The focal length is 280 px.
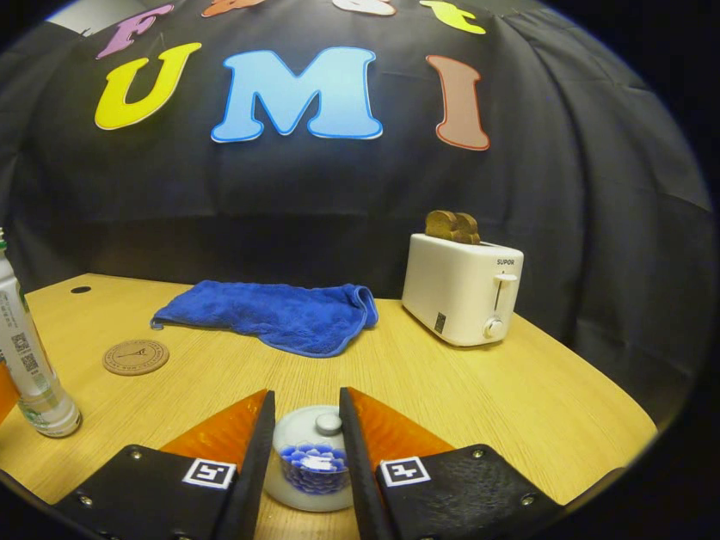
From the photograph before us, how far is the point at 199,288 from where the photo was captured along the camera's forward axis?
538 millimetres

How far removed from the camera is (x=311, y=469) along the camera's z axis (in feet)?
0.311

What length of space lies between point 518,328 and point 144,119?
99.8 centimetres

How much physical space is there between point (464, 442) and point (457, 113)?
0.711 meters

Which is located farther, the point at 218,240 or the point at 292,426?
the point at 218,240

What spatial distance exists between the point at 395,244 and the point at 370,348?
1.032ft

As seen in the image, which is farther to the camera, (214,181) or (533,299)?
(533,299)

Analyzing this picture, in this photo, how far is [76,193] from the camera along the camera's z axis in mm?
441

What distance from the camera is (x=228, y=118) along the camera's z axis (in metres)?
0.500

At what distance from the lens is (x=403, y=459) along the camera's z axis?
7.0 centimetres

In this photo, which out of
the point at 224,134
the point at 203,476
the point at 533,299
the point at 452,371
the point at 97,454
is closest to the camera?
the point at 203,476

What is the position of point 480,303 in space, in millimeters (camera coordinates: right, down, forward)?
(173, 49, 374)

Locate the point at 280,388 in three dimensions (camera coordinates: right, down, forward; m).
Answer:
(-0.077, 0.138, 0.260)

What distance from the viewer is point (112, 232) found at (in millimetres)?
523

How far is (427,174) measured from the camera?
0.595 metres

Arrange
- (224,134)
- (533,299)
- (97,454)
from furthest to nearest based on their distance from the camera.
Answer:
(533,299)
(224,134)
(97,454)

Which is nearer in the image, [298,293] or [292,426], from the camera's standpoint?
[292,426]

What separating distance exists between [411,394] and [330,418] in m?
0.179

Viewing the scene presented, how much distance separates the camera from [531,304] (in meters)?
0.678

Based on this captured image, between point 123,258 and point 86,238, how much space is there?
13.9cm

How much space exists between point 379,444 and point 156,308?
1.699ft

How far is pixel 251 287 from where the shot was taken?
543 millimetres

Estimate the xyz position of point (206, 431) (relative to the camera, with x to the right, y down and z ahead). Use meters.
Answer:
(-0.056, 0.072, 0.081)
